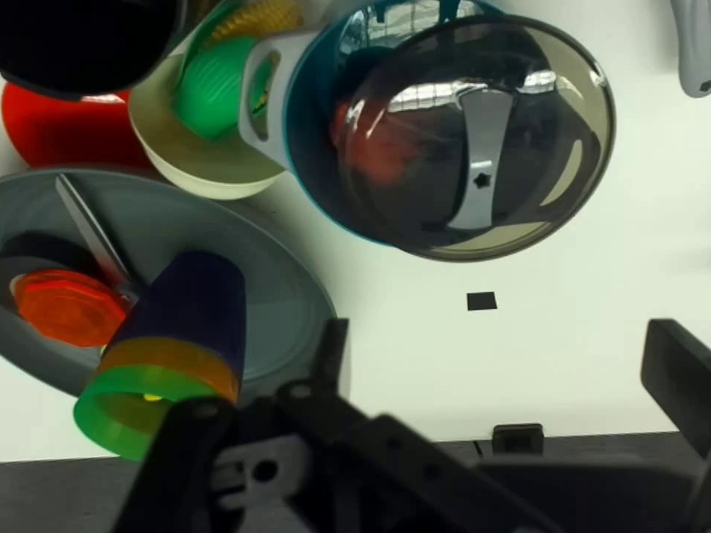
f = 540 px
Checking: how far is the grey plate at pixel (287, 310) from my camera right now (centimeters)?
38.1 cm
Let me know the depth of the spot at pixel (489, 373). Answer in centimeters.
44.3 cm
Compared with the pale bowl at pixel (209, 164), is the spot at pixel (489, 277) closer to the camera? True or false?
false
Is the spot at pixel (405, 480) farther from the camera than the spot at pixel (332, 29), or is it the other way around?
the spot at pixel (332, 29)
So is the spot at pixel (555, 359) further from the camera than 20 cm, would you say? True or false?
true
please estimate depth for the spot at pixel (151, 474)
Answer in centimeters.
9.3 cm
